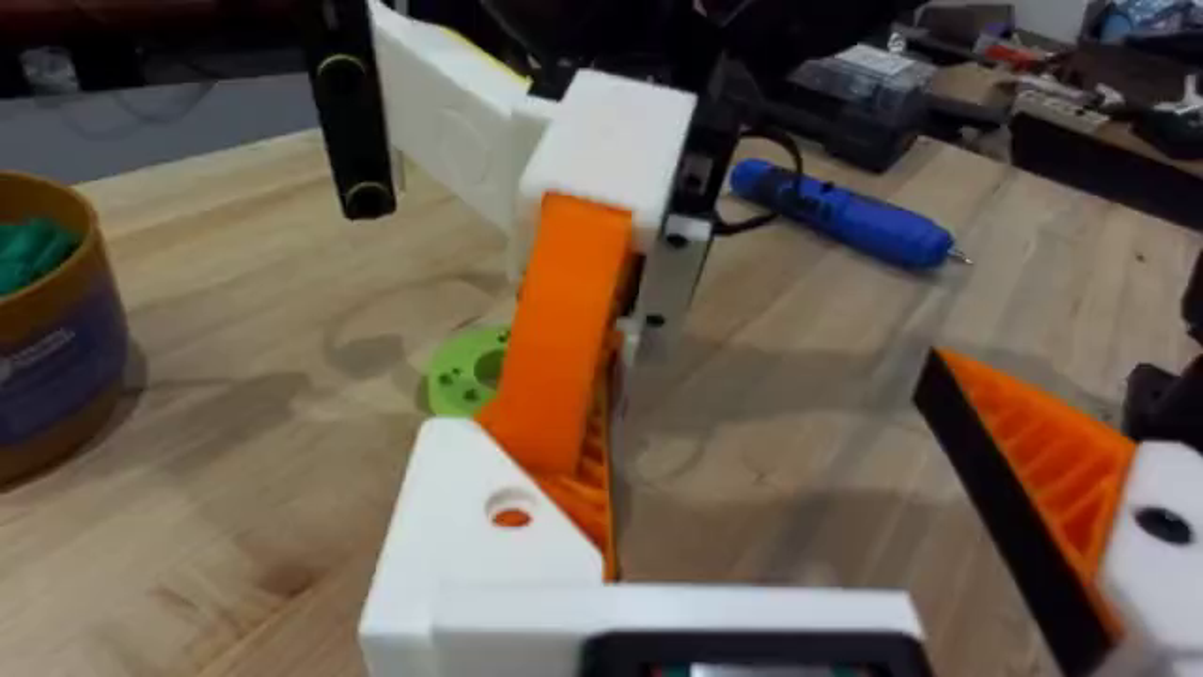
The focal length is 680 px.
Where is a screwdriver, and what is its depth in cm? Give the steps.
Pixel: (874, 226)
Edges: (843, 240), (859, 196)
Size in pixels = √((859 − 843)² + (240 − 196)²) = 47 px
True size ≈ 4.1 cm
Distance from the camera = focal length × true size ÷ size in pixels = 680 × 4.1 ÷ 47 = 59.3 cm
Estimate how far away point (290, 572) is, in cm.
29.9
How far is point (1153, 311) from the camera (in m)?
0.614
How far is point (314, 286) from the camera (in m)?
0.463
